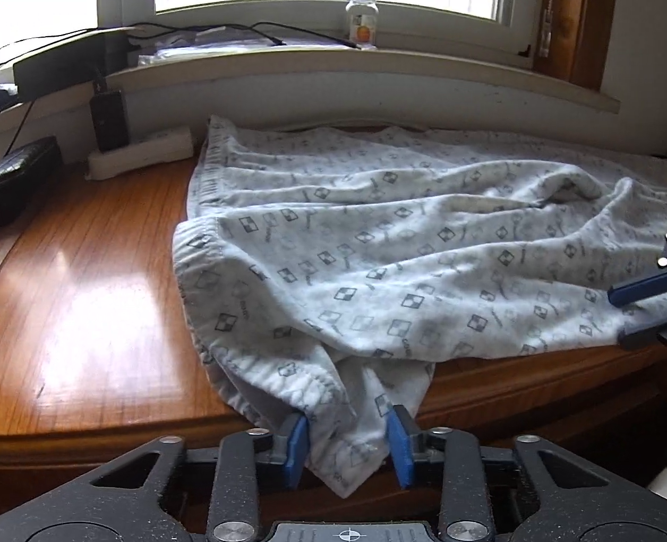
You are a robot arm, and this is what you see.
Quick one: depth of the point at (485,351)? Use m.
approx. 0.194m
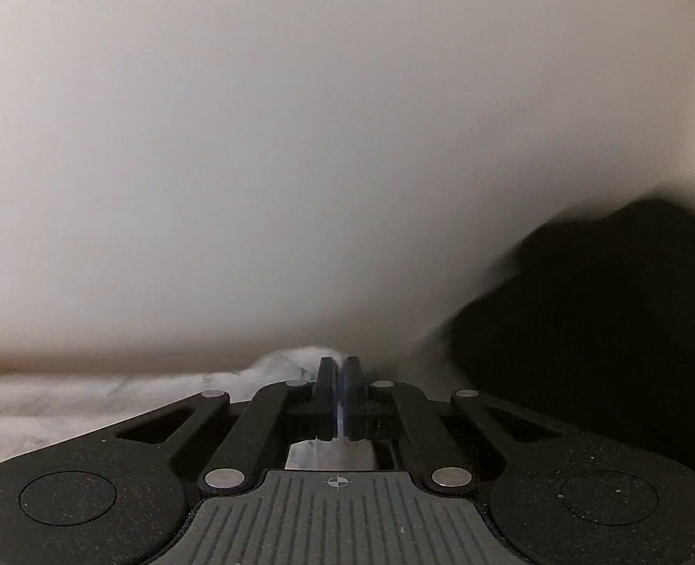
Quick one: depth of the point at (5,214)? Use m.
approx. 0.124m
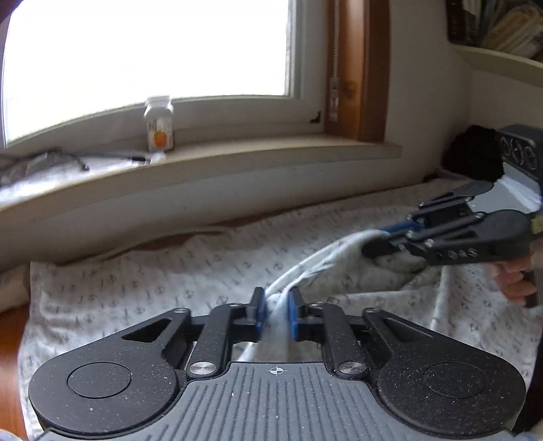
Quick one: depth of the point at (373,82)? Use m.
approx. 0.410m
